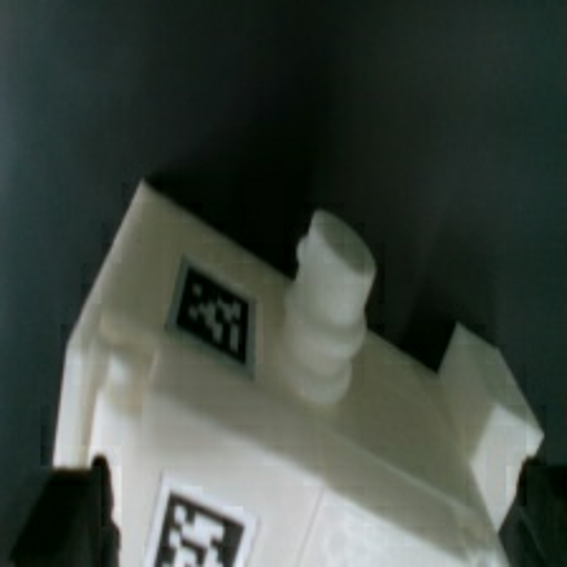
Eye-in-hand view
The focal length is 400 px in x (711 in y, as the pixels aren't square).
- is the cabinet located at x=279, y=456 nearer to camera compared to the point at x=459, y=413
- yep
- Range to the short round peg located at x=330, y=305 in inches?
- About 4.3 inches from the camera.
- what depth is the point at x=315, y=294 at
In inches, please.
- I'd say 4.3 inches.
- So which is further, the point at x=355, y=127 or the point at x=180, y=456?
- I'd go with the point at x=355, y=127.
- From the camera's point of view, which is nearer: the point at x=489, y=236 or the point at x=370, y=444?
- The point at x=370, y=444 is closer to the camera.
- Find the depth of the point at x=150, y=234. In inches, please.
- The depth is 4.8 inches.
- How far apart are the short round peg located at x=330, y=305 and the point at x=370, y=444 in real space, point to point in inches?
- Around 1.1 inches, point to point.
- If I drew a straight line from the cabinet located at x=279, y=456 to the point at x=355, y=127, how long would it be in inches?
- Looks like 2.7 inches.
